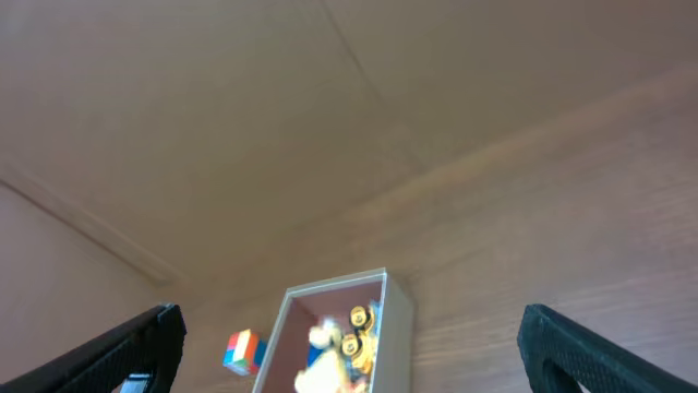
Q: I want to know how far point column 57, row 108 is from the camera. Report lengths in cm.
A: 73.8 centimetres
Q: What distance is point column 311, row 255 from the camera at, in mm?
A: 800 millimetres
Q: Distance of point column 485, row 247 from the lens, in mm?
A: 552 millimetres
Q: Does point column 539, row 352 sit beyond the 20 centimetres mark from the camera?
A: no
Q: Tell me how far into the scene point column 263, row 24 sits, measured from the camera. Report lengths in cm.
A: 60.7 centimetres
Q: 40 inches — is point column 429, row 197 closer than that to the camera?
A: yes
